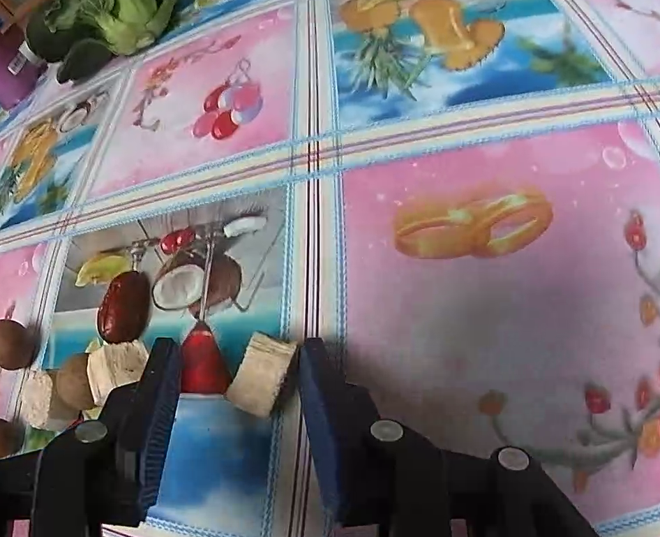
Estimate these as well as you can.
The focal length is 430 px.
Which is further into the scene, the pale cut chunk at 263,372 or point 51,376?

Point 51,376 is farther.

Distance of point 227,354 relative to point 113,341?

Just about 4.6cm.

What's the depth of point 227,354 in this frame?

About 14.1cm from the camera.

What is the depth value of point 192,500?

Estimated at 12.0cm.

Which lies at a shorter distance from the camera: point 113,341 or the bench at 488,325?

The bench at 488,325, by the look of it.

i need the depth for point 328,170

Roughly 16.3cm.

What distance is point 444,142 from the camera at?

Its depth is about 15.2cm.

